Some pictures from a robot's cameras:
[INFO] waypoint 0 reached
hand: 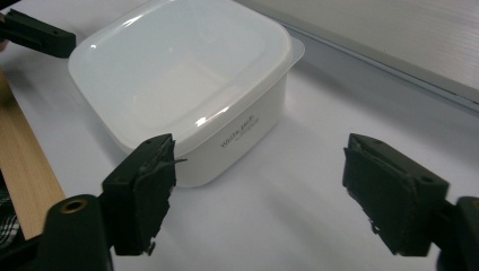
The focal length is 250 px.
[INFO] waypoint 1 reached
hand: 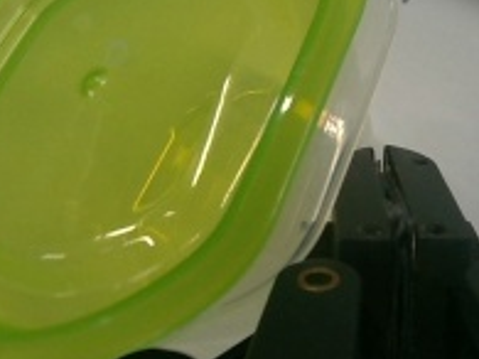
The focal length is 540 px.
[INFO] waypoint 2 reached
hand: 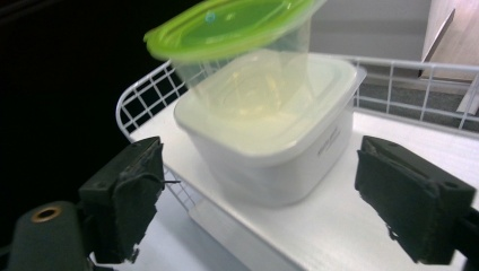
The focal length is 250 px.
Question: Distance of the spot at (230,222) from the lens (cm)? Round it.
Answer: 40

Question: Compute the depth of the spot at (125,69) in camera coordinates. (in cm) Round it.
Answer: 105

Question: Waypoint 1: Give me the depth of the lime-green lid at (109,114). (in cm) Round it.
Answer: 18

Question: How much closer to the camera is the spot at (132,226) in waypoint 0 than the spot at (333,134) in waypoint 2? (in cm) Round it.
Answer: 10

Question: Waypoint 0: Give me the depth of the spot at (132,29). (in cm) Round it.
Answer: 17

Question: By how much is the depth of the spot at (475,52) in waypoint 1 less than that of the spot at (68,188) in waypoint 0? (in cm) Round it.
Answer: 4

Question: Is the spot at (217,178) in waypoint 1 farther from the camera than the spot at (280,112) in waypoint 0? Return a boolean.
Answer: False

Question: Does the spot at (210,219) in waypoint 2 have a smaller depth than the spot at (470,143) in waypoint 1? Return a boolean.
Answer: False

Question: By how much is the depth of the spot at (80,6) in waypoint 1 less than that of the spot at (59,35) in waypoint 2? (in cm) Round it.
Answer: 66

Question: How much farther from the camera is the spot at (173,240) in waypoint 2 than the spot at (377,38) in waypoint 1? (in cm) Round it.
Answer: 27

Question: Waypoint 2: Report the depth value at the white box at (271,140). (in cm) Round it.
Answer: 15

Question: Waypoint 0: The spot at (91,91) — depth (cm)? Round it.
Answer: 15

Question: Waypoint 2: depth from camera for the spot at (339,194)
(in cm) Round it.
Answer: 18

